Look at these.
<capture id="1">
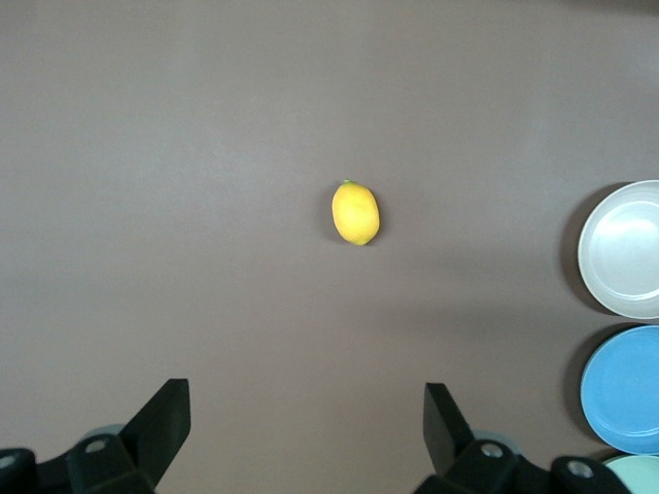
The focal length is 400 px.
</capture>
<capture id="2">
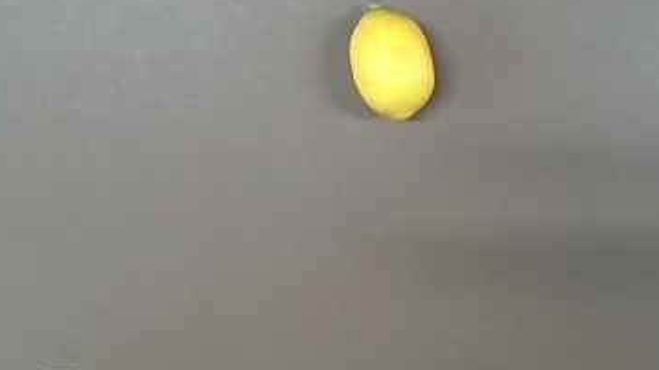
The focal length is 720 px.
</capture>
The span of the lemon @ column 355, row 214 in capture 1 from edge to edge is 6.4 cm.
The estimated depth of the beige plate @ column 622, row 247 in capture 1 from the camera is 57.5 cm.
